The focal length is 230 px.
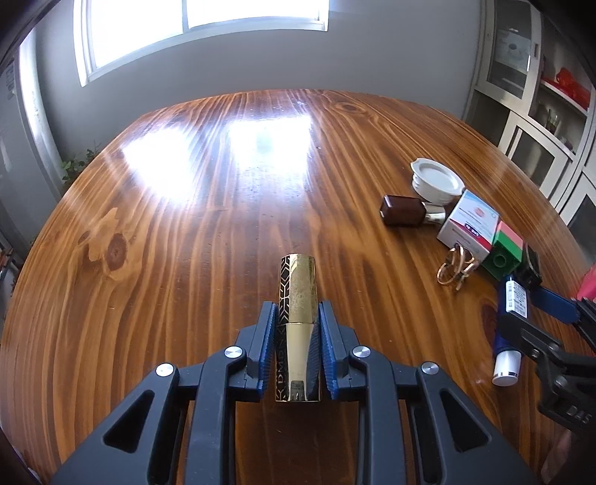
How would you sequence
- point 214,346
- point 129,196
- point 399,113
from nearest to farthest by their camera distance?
point 214,346, point 129,196, point 399,113

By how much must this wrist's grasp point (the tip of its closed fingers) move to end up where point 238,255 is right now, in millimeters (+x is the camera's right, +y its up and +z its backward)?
(-39, 30, -28)

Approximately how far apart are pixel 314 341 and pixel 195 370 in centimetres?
5.6

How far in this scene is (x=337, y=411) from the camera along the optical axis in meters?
0.095

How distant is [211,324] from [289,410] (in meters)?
0.067

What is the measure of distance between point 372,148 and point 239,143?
0.578 feet

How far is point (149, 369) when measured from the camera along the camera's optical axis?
0.104 m

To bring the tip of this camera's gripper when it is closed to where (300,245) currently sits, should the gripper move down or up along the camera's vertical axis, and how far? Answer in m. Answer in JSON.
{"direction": "up", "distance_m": 0.038}

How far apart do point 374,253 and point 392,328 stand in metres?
0.058

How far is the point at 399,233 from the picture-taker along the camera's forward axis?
173 mm

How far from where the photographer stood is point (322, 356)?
100 millimetres

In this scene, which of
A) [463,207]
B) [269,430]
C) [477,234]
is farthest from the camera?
[463,207]

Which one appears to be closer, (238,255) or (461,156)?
(238,255)

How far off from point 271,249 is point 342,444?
133 millimetres

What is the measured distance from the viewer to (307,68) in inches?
33.09

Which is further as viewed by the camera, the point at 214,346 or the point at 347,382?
the point at 214,346

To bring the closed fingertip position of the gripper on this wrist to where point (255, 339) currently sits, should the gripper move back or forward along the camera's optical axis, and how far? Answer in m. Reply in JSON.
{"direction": "back", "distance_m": 0.043}

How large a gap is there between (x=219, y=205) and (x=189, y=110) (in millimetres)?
393

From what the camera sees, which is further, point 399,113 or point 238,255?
point 399,113

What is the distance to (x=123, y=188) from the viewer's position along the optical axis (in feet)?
0.728

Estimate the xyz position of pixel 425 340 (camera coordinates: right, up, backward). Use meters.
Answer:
(0.082, -0.056, -0.117)

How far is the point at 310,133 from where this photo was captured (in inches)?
11.57

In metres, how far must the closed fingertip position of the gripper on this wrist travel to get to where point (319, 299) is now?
0.018

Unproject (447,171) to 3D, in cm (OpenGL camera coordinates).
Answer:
(17.5, 8.9, -20.8)

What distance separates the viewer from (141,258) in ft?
0.509

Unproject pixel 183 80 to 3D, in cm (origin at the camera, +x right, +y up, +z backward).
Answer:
(-53.8, 82.0, -79.1)

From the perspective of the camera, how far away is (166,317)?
0.126 metres
